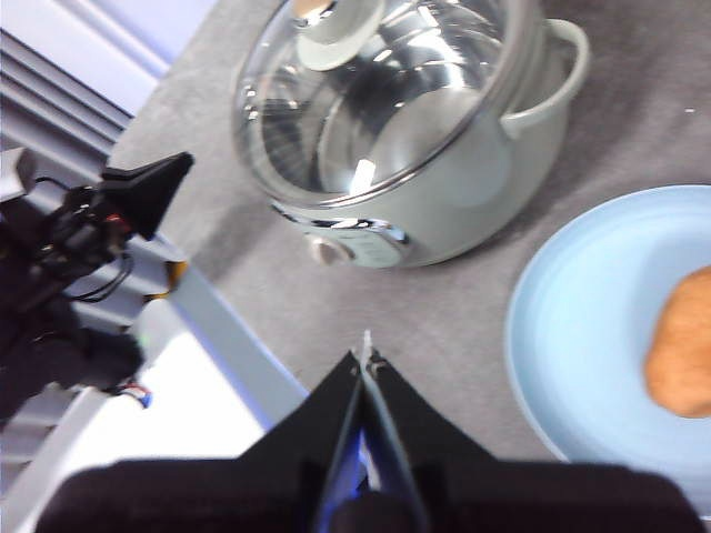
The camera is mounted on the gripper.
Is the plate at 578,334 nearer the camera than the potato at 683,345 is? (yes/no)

no

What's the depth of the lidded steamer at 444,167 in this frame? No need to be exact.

Looks like 31 cm.

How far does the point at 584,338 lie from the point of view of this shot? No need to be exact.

Approximately 34 cm.

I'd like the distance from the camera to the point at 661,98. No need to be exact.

About 38 cm.

